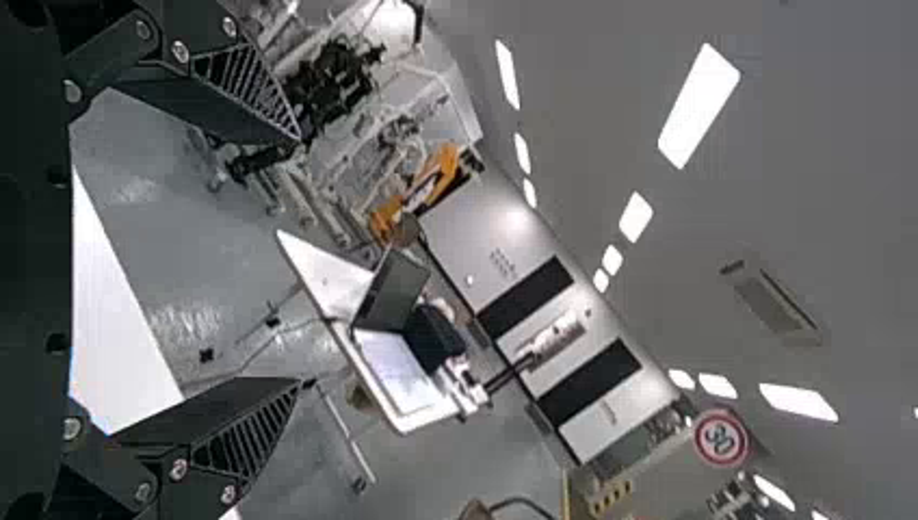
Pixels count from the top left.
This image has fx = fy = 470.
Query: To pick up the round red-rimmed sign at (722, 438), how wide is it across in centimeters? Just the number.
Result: 46
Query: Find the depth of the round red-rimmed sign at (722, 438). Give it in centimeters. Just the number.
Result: 419
